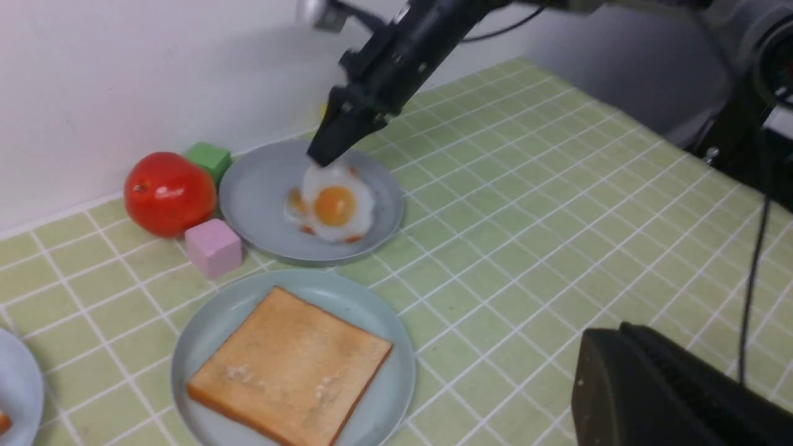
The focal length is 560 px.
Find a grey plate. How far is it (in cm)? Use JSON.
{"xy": [334, 293], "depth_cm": 51.1}
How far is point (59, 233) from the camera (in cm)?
52.0
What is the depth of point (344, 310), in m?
0.504
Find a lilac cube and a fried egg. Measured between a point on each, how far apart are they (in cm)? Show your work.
Lilac cube: at (213, 240), depth ≈ 49.8 cm
Fried egg: at (331, 212), depth ≈ 54.5 cm
Offset across the image ≈ 10.3 cm
Depth offset = 54.5 - 49.8 = 4.7 cm
Distance = √(offset across the image² + depth offset²) = √(10.3² + 4.7²) = 11.3 cm
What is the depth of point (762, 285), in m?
0.625
